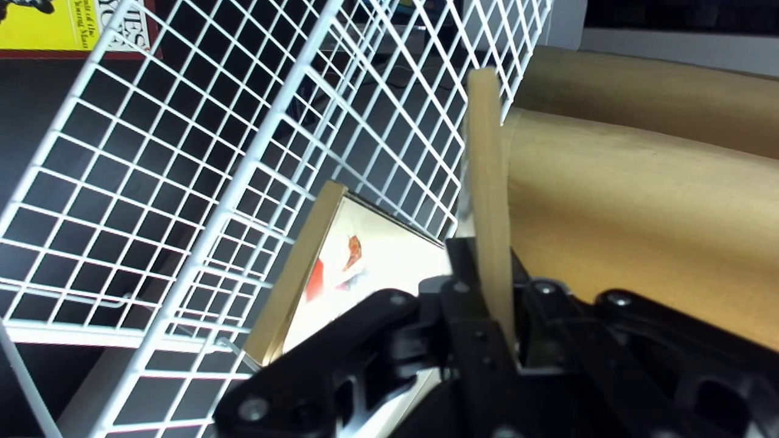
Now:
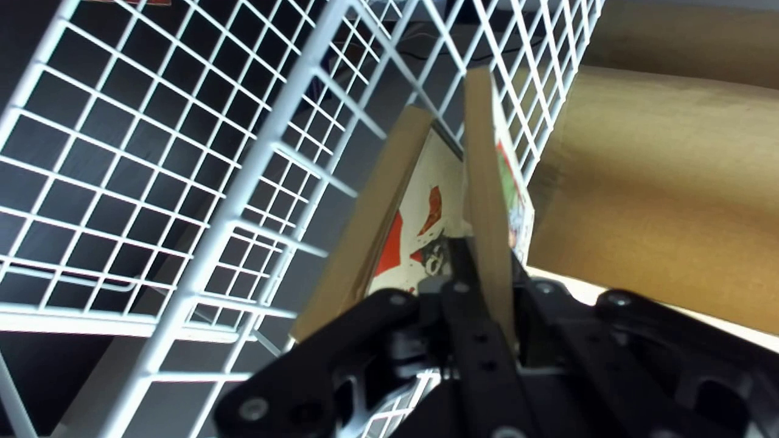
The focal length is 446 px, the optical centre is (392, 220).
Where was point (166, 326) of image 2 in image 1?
[149, 339]
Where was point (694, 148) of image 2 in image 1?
[613, 185]
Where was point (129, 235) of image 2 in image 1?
[122, 262]
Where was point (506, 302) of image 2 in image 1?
on the gripper
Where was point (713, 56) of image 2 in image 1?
[635, 103]
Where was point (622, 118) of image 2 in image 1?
[555, 157]
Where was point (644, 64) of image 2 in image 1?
[579, 108]
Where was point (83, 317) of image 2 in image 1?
[82, 331]
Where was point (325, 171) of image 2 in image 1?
[268, 227]
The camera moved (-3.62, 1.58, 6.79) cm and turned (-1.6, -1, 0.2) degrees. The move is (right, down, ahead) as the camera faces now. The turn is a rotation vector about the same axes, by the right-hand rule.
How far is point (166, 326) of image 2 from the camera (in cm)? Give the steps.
In image 1: (149, 339)
Lens distortion: small
With the camera's turn undone = (149, 339) rotated by (1.6, 1, -0.2) degrees = (161, 326)
Parallax in x = 161 - 166 = -5 px, too small to triangulate
Estimated depth: about 13.7 cm
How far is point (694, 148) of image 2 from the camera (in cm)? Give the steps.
In image 1: (613, 185)
Lens distortion: small
With the camera's turn undone = (613, 185) rotated by (1.6, 1, -0.2) degrees = (623, 171)
Parallax in x = 623 - 694 = -71 px
Pixels from centre = 623 - 392 = 231 px
Depth = (focal length * move right - pixels from centre * move ahead) / parallax = (446 * (-3.62) - 231 * 6.79) / (-71) = (-1614.52 - 1568.49) / (-71) = -3183.01 / (-71) = 44.8 cm
